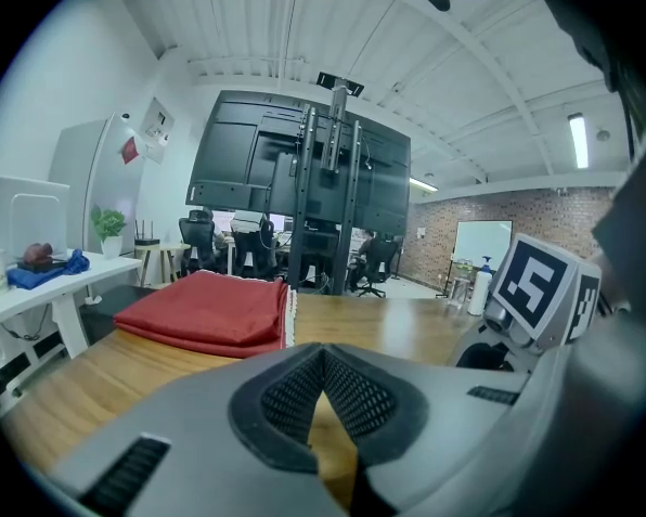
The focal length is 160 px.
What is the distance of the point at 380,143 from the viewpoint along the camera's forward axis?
0.882 m

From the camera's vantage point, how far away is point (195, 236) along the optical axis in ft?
6.496

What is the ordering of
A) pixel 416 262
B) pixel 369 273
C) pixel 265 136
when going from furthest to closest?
pixel 416 262 → pixel 369 273 → pixel 265 136

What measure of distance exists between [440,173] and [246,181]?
4.864 meters

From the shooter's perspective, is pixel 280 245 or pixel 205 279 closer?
pixel 205 279

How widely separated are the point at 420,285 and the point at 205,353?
544.5cm

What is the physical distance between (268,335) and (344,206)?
2.168 feet

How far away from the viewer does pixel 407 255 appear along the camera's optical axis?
215.19 inches

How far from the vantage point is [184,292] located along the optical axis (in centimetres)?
31.2

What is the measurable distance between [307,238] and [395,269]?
4.855 meters

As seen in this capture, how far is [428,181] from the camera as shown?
4173mm

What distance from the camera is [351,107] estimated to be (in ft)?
6.178

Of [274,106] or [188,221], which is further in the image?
[188,221]

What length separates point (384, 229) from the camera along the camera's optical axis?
3.016ft

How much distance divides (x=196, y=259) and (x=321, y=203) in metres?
2.224

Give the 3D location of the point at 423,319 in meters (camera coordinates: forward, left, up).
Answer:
(0.418, -0.289, -0.176)

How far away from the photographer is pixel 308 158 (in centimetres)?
64.7

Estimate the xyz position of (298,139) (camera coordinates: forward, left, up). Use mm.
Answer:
(677, 115, 570)

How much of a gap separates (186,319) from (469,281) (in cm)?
85.5

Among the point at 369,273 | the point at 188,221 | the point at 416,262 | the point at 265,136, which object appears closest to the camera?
the point at 265,136

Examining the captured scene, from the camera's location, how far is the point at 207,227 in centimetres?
200.2

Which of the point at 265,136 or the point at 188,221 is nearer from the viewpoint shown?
the point at 265,136

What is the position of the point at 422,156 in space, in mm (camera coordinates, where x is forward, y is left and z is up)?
(3039, -2253, 2305)
